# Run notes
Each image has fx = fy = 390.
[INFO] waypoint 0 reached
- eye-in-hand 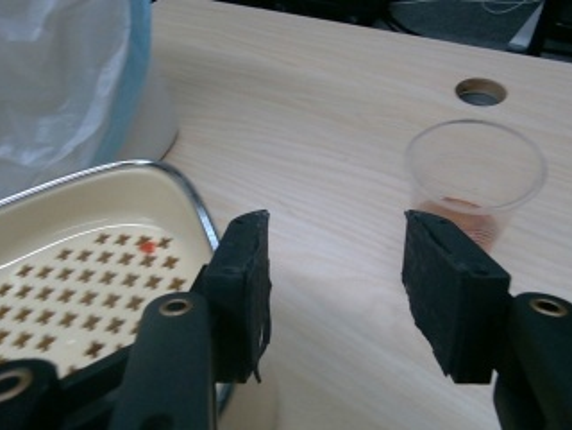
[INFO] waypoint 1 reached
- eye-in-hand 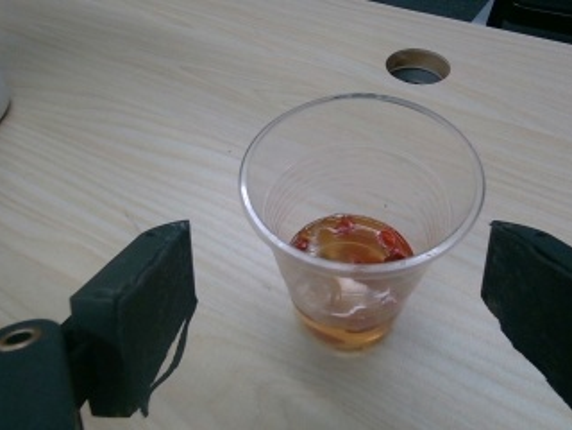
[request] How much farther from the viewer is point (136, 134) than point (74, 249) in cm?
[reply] I'd say 5.4 centimeters.
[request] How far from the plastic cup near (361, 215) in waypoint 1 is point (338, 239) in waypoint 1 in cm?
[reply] Somewhere around 1.5 centimeters.
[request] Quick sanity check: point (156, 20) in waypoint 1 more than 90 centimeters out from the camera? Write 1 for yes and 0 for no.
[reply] 0
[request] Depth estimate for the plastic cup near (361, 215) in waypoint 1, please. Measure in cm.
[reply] About 16.8 centimeters from the camera.
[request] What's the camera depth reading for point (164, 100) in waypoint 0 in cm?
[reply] 38.0 centimeters, roughly.
